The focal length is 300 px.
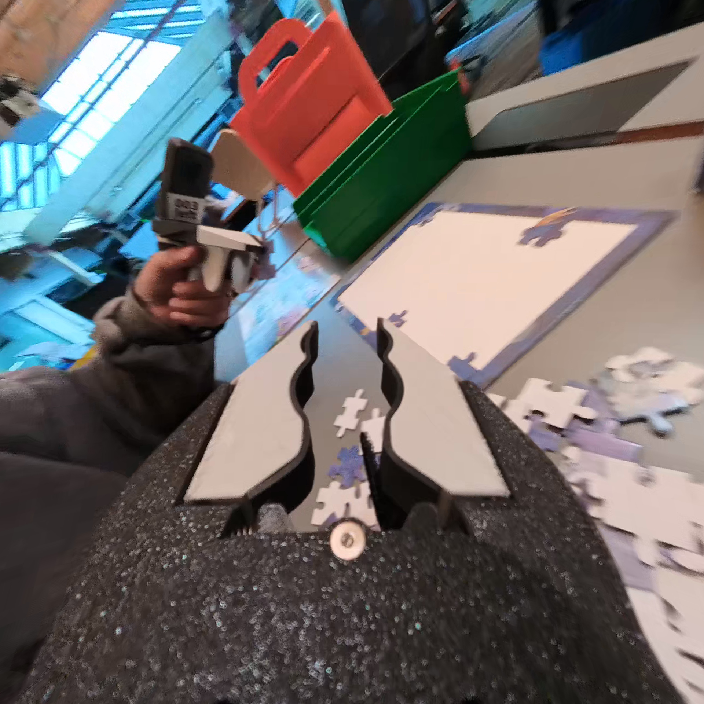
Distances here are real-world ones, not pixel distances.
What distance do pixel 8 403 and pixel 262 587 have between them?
480mm

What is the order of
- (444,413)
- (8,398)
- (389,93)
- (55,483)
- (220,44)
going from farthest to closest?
(220,44)
(389,93)
(8,398)
(55,483)
(444,413)

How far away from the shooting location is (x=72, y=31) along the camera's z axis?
3360 mm

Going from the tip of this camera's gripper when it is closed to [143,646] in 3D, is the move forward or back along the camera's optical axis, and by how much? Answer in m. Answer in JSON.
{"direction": "back", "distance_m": 0.112}

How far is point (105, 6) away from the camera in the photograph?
3367 mm

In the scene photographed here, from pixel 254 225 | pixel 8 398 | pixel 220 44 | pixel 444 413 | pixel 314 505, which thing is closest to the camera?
pixel 444 413

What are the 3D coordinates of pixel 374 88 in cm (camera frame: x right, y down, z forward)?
(4.8, -55.4, 62.1)

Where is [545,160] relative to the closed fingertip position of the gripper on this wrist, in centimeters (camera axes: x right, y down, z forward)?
(21.9, -20.2, 18.2)

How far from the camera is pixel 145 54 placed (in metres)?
4.394

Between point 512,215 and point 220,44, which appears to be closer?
point 512,215

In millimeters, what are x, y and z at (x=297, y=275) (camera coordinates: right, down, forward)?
(-118, -166, 637)

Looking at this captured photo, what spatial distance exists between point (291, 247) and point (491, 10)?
5.877m

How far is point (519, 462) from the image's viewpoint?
0.069m

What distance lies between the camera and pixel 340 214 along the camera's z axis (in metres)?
0.443

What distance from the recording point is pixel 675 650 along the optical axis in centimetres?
10.7

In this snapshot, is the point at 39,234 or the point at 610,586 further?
the point at 39,234

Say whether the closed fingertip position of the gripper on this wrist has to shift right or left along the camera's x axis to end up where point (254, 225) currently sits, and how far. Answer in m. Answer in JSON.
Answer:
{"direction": "left", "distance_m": 0.519}

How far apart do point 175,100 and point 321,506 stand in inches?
267.52

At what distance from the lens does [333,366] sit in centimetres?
35.2

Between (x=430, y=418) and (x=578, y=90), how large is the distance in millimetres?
532

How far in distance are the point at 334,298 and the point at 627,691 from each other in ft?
1.460

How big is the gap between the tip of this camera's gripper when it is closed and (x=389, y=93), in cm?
108.4

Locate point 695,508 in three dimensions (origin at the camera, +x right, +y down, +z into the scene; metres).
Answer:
(0.143, 0.065, 0.123)

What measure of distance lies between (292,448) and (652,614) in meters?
0.159

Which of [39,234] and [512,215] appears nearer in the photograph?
[512,215]

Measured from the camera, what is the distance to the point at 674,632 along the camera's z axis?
0.360 feet

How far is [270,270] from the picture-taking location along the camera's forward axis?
27.6 cm
